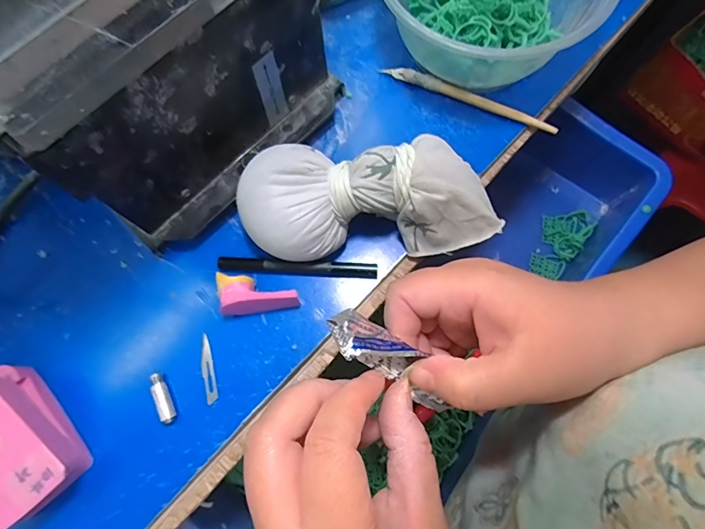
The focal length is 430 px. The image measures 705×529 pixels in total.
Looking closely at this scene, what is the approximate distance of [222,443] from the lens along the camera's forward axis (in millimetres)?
232

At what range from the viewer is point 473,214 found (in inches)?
9.37

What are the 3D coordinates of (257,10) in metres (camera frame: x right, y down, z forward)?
(-0.042, -0.113, 0.190)

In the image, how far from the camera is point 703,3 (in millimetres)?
574

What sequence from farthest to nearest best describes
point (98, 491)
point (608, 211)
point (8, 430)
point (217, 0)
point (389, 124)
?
1. point (608, 211)
2. point (389, 124)
3. point (98, 491)
4. point (8, 430)
5. point (217, 0)

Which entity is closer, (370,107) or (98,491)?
(98,491)

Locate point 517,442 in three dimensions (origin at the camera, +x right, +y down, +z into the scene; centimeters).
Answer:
(9.7, 10.5, 25.2)

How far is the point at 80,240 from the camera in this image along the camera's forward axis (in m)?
0.267

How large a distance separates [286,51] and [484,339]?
0.179 metres

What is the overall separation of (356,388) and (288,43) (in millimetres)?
178

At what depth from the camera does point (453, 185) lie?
0.226 metres

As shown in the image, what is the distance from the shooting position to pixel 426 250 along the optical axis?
0.252 m

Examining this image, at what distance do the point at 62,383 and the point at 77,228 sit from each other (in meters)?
0.094

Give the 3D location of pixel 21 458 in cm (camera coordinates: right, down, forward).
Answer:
(-15.6, 9.2, 20.2)

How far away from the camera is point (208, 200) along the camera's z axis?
25.4cm

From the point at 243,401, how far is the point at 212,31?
0.599 feet

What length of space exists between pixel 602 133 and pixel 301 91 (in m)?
0.247

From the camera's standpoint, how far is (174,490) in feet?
0.743

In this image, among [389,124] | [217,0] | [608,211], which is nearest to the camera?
[217,0]

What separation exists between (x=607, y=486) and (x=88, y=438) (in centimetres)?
25.3

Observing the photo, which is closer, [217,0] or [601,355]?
[217,0]

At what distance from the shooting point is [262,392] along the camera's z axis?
23.8cm

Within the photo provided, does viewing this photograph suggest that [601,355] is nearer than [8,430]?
Yes
